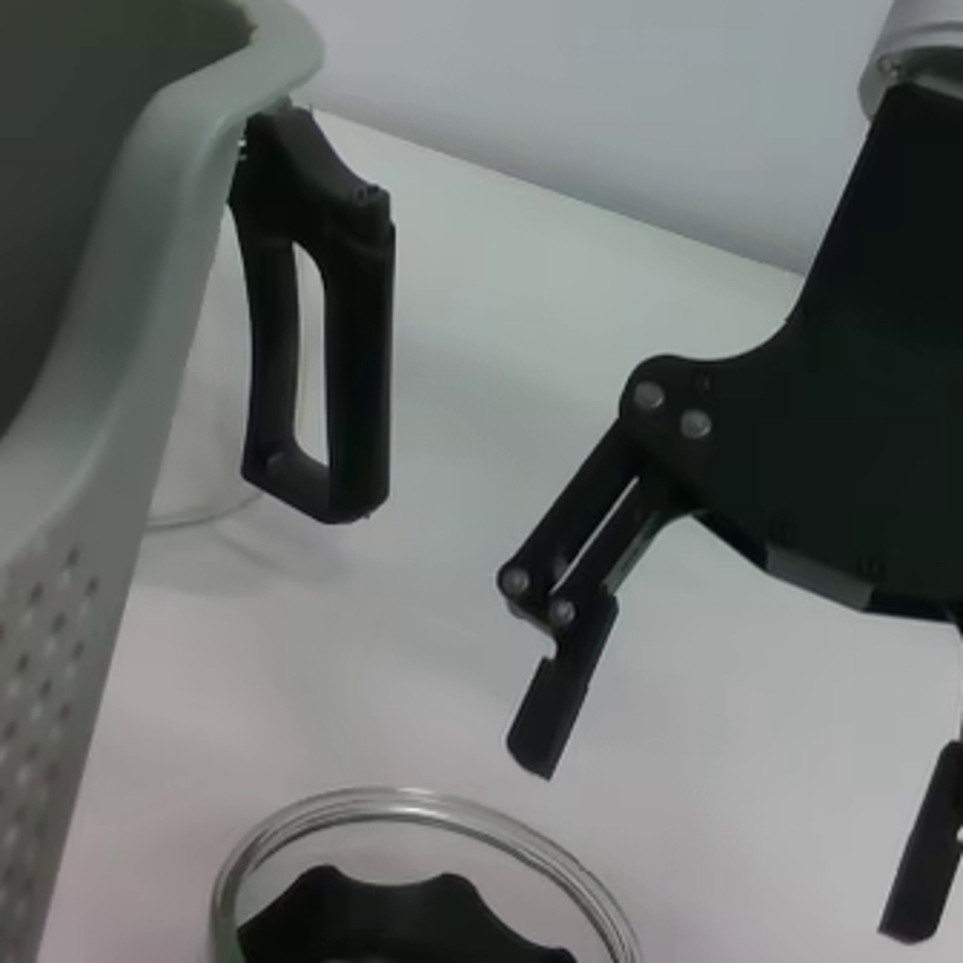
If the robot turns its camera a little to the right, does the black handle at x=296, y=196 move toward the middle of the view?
No

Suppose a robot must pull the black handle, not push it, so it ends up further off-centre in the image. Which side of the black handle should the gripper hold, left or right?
Left

